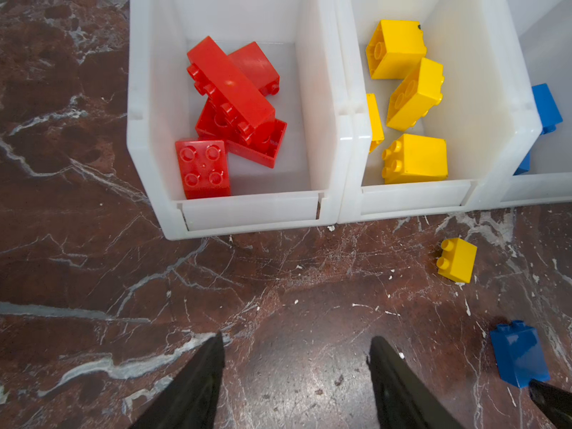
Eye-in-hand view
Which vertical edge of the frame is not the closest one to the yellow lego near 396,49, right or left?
left
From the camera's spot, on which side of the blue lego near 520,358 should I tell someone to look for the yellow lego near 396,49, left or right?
left
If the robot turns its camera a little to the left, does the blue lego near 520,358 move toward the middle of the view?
no
